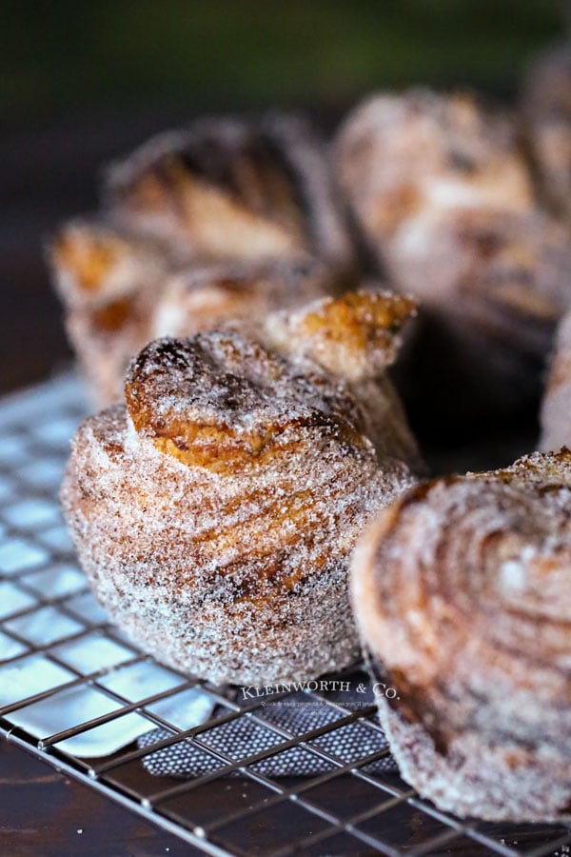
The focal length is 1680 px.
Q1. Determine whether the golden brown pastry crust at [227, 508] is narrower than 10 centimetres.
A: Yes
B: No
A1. A

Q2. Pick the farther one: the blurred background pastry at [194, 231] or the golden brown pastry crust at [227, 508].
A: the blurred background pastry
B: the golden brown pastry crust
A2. A

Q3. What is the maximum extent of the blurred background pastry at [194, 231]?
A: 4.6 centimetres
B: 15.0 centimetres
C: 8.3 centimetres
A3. C

